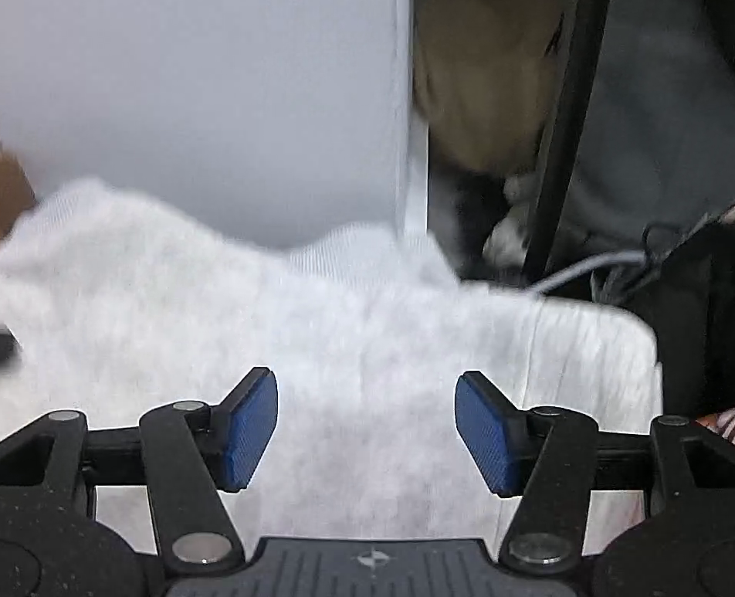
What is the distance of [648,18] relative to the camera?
1.189ft

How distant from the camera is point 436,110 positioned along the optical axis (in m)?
0.536

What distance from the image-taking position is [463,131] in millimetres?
531

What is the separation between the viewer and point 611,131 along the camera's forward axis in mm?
423

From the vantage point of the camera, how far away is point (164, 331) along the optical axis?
0.926 feet

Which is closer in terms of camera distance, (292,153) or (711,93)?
(292,153)

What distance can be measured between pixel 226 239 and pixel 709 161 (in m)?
0.365

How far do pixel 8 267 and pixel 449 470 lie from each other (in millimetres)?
263

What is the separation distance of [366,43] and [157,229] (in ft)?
0.503

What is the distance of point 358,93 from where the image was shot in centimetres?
26.4

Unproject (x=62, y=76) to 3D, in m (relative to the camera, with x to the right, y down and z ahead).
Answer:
(-0.167, -0.116, 0.266)

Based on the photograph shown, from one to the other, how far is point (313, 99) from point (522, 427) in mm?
216

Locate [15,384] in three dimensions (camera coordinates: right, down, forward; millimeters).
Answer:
(-181, 48, 256)

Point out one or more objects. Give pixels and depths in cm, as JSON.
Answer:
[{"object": "sweatshirt", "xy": [306, 325], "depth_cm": 28.7}]

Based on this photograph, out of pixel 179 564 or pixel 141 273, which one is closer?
pixel 179 564

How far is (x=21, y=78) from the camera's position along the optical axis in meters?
0.268

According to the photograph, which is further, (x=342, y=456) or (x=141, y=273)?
(x=141, y=273)

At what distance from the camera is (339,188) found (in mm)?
305
